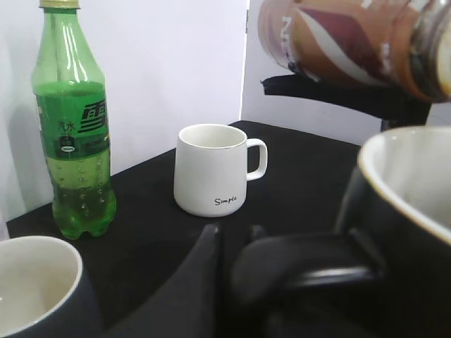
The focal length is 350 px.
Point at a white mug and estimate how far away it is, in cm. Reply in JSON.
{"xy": [215, 170], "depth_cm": 39.0}
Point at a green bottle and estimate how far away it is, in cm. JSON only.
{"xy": [76, 123], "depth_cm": 30.8}
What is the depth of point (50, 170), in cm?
33.3
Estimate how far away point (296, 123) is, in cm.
72.4
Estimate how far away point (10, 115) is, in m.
0.360
